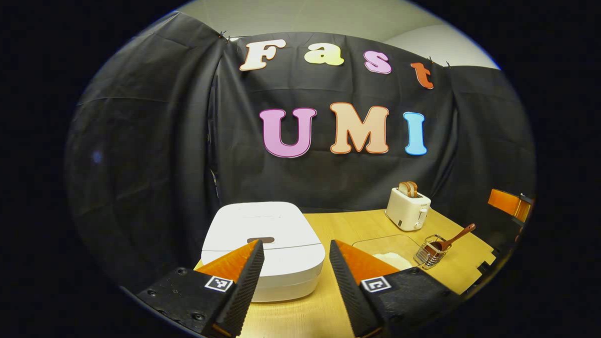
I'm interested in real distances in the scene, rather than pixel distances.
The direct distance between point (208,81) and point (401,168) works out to 118 cm.
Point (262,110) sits 77 cm from the camera.
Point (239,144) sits 76 cm from the camera.
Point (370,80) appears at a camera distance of 69 cm.
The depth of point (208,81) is 64 cm.
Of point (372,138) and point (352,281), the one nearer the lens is point (352,281).
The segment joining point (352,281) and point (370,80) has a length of 96 cm.
